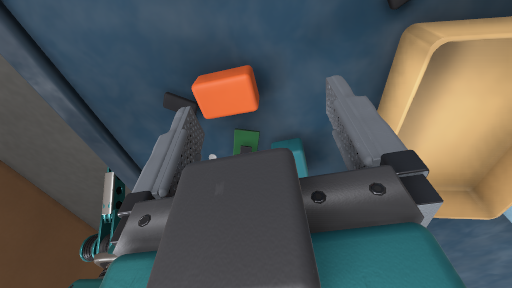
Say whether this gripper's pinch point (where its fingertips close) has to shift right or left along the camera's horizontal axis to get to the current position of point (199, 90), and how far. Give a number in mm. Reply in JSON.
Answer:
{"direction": "left", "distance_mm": 57}

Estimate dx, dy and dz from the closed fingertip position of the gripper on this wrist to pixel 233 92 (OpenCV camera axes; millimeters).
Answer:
(-24, -23, 47)

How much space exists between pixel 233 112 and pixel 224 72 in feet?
0.131

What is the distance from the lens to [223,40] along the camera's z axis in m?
0.202

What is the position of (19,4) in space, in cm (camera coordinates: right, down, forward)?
(-21.5, -12.7, 19.3)

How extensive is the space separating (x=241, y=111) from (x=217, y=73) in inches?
1.75

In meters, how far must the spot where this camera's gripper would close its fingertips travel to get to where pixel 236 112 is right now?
0.065

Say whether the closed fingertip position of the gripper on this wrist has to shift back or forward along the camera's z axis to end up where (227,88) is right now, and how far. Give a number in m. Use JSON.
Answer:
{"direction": "forward", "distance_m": 0.044}

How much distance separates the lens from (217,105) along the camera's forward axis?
0.699ft

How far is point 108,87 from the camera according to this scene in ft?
0.792

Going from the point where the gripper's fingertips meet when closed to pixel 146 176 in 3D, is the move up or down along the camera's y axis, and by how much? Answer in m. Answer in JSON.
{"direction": "down", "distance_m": 0.042}

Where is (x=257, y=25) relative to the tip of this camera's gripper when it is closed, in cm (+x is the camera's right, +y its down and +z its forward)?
(-0.1, -8.1, 3.6)

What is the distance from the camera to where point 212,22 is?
0.632 ft

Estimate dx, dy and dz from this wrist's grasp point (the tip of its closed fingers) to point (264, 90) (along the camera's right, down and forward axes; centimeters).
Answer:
(0.7, -3.2, 7.6)

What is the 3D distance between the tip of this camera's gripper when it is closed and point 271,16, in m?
0.092

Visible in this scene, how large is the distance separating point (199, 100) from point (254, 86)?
0.184 ft

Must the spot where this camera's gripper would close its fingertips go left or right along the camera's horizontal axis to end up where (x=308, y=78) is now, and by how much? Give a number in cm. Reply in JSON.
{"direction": "right", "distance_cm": 5.2}

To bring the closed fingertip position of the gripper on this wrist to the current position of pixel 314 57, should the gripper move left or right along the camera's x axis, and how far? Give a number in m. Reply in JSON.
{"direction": "right", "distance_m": 0.054}

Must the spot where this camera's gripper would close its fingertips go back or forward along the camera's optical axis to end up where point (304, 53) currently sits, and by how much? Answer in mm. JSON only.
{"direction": "forward", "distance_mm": 49}

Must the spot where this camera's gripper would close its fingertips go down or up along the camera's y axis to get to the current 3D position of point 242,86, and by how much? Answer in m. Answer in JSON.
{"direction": "up", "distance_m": 0.028}
